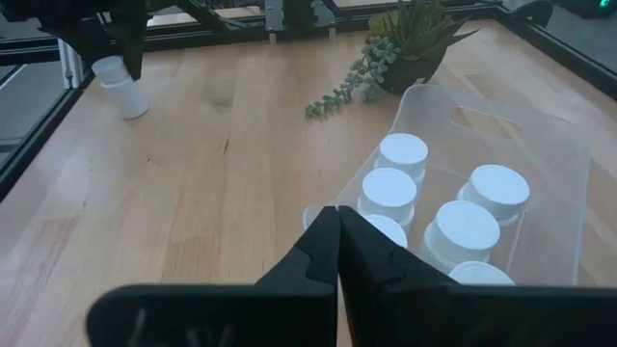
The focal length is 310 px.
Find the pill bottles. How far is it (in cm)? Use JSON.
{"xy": [403, 153], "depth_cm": 23.5}
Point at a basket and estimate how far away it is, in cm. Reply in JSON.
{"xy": [540, 165], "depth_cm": 31.8}
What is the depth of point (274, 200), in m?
0.30
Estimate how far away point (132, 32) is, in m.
0.35
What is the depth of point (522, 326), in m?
0.04
